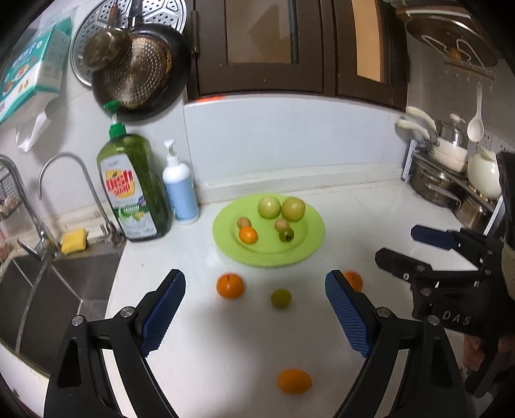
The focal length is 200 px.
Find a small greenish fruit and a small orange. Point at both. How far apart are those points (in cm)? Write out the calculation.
Small greenish fruit: at (281, 298), depth ≈ 25.4 cm
Small orange: at (229, 285), depth ≈ 26.3 cm
Offset across the image ≈ 7.4 cm
Depth offset = 26.3 - 25.4 = 0.9 cm
Straight-line distance = √(offset across the image² + depth offset²) = √(7.4² + 0.9²) = 7.5 cm
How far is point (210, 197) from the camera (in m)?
0.491
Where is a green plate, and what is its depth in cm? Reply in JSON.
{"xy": [269, 251], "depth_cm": 35.0}
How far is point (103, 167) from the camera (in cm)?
26.9
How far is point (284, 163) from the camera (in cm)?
49.7
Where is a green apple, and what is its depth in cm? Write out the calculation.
Position in the image: (269, 206)
Edges: (257, 207), (280, 207)
Span in pixels = 280 - 257 = 23 px
Physical span ≈ 4.9 cm
Depth = focal length × physical span / span in pixels = 200 × 4.9 / 23 = 42.6 cm
